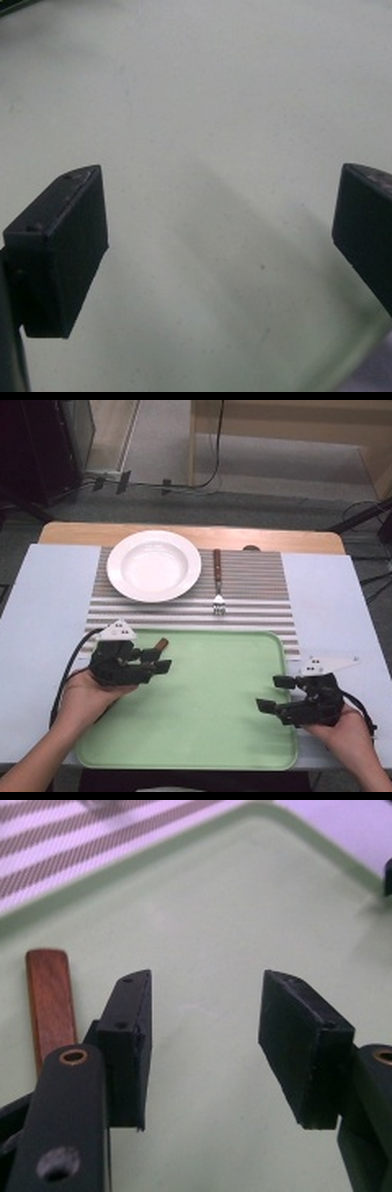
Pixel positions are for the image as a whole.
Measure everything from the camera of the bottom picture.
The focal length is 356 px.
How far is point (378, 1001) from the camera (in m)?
0.211
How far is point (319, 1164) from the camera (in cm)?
14.3
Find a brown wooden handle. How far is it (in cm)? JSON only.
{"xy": [48, 1003], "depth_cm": 13.2}
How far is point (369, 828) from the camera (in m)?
0.355
